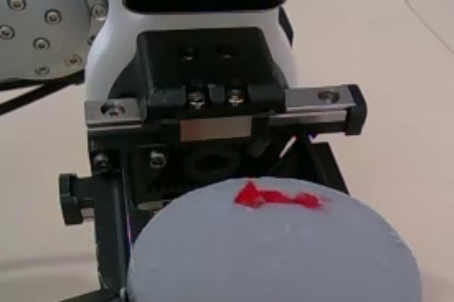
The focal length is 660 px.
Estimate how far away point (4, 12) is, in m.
0.218
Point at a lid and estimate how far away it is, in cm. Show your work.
Location: (276, 291)
Edge pixels: (129, 297), (420, 297)
Apparent span = 420 - 129 = 291 px
Real span ~ 4.5 cm
Distance = focal length * real span / apparent span = 660 * 4.5 / 291 = 10.2 cm
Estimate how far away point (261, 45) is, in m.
0.182
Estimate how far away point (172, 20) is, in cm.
17.4
